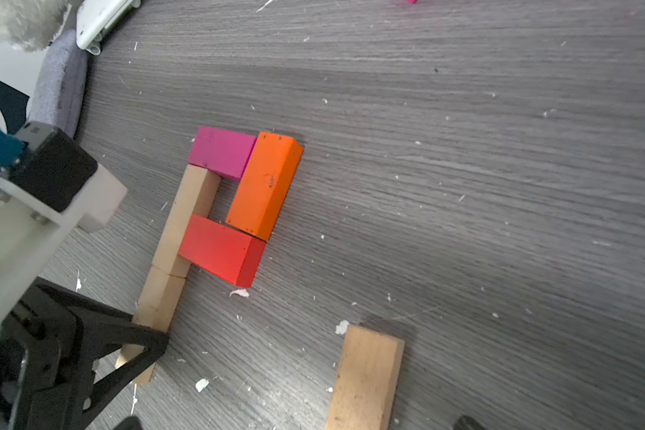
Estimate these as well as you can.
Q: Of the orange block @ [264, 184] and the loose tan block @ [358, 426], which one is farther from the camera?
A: the orange block
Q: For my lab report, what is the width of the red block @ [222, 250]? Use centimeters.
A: about 3.0 cm
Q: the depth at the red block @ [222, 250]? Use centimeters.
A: about 20.5 cm
